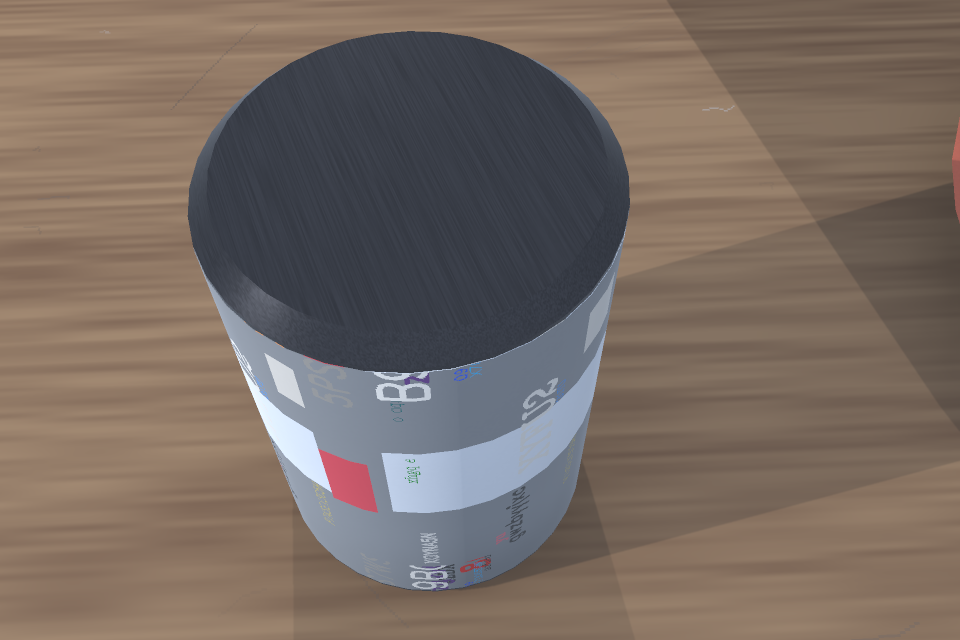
spatial distance the can at [417, 292] to the surface at [567, 471]:
3.2 in
the surface at [462, 520] to the surface at [19, 220] straight line:
7.3 in
the can at [417, 292] camera range:
5.7 in
the surface at [321, 226] camera distance:
6.0 in
farther item, the surface at [567, 471] vs the surface at [435, 216]:
the surface at [567, 471]
closer: the surface at [22, 148] or the surface at [462, 520]:
the surface at [462, 520]
